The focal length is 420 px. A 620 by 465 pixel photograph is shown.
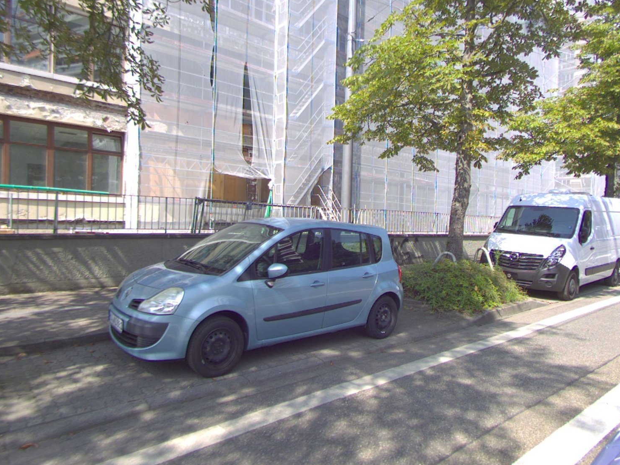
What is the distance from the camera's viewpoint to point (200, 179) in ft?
61.1

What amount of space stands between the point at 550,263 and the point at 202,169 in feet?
47.2

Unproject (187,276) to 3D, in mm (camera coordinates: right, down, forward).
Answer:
(-1291, 443, 4359)

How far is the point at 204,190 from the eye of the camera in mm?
19102

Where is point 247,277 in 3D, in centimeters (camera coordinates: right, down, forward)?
(-66, 45, 437)

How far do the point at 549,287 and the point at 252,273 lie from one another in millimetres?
7683

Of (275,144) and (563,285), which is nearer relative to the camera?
(563,285)

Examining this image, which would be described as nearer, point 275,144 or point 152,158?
point 152,158

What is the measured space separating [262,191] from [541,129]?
1231 cm

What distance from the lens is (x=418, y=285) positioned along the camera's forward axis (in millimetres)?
8244

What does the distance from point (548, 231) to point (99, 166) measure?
64.4ft

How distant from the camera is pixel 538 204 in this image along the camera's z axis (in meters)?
10.6

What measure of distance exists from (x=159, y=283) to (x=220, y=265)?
65 centimetres

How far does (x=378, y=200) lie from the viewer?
2413cm

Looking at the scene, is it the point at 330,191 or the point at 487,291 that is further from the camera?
the point at 330,191

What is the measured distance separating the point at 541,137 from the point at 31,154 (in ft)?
73.7

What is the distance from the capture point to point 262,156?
2098 centimetres

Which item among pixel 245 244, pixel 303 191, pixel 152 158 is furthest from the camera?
pixel 303 191

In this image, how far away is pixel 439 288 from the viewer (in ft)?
26.2

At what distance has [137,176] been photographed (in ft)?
50.2

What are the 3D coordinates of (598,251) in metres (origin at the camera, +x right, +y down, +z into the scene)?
(7.08, 0.44, 10.53)

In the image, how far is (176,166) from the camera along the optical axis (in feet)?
53.4

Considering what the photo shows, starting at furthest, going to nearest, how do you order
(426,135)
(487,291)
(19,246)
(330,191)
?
(330,191) → (426,135) → (487,291) → (19,246)
